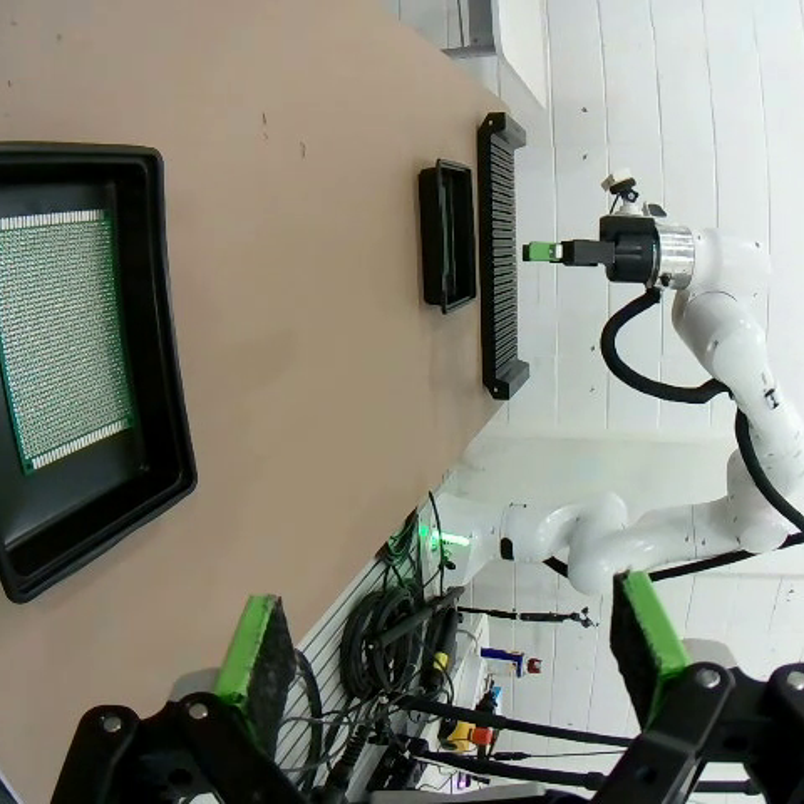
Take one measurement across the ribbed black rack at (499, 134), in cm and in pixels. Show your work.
Physical size ≈ 47.6 cm
Edge pixels: (500, 112), (505, 399)
Size in pixels = √((505 − 500)² + (399 − 112)²) = 287 px
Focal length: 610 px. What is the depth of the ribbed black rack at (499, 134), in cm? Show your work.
Distance = focal length × physical size / size in pixels = 610 × 47.6 / 287 = 101.2 cm
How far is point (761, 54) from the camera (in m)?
1.722
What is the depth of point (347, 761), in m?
0.808
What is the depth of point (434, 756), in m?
0.988
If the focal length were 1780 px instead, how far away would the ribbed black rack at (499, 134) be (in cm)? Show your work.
Distance = focal length × physical size / size in pixels = 1780 × 47.6 / 287 = 295.2 cm
